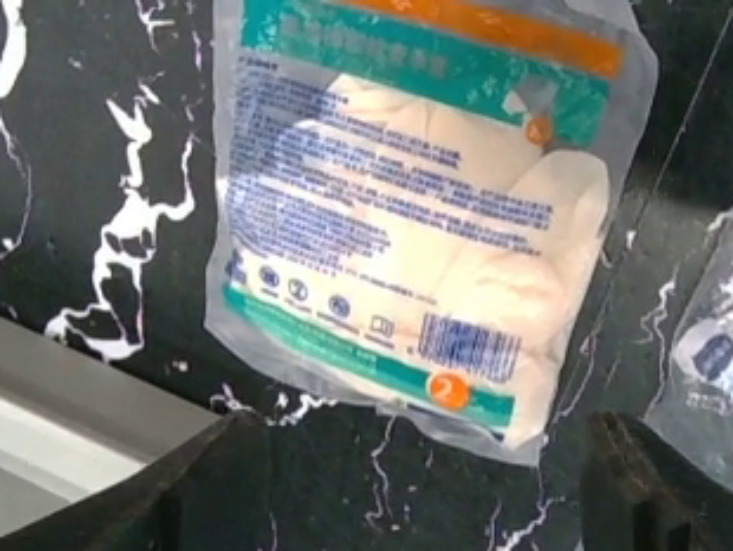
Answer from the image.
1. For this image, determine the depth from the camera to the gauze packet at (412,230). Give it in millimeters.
~206 mm
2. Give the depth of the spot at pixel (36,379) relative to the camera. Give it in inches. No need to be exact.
~11 in
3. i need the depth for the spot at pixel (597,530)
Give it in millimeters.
~128 mm
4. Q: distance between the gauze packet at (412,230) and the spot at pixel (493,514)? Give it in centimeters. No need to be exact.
~9 cm
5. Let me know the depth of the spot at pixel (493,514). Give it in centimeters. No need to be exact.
~25 cm
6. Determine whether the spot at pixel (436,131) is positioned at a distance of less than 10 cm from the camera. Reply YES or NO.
NO
